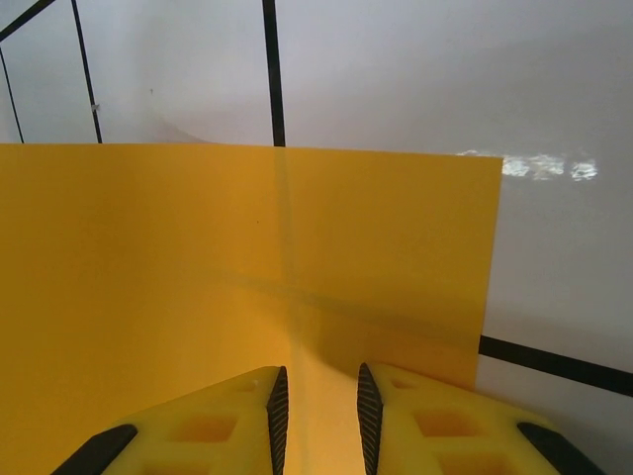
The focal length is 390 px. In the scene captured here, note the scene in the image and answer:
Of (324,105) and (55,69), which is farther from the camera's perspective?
(55,69)

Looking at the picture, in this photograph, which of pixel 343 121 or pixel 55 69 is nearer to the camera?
pixel 343 121

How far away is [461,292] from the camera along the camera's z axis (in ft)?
0.241

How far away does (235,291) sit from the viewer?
117mm

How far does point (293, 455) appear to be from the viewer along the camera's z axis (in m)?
0.121

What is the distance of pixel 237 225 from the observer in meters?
0.109

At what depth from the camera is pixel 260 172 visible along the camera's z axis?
99mm

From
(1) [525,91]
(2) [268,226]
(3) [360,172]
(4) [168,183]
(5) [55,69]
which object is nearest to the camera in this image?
(1) [525,91]

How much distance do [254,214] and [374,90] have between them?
45mm

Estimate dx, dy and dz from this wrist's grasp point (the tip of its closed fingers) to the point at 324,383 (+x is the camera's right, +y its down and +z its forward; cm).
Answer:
(0.0, 0.3, 1.0)

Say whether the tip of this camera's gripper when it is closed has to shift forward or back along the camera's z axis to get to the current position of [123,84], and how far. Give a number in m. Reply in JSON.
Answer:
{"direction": "forward", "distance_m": 0.041}

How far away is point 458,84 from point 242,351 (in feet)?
0.316

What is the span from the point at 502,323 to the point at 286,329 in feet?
0.186

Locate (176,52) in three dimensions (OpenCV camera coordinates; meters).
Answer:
(-0.040, -0.054, 0.111)

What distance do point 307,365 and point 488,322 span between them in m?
0.052

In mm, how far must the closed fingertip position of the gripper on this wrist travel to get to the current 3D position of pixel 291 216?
42

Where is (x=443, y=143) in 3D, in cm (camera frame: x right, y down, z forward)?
(2.3, -1.7, 7.0)

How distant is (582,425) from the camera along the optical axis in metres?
0.066

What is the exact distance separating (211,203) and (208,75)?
1.37 inches

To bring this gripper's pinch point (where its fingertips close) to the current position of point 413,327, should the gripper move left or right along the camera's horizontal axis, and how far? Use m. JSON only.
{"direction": "right", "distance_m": 0.018}

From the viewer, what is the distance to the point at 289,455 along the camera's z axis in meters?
0.122

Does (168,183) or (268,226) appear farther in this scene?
(168,183)

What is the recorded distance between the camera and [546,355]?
0.067m

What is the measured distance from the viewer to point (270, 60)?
9.0 centimetres

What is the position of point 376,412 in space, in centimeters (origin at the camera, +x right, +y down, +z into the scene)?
(1.2, 3.3, 7.6)

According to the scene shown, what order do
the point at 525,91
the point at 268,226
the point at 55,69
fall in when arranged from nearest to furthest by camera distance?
the point at 525,91, the point at 268,226, the point at 55,69
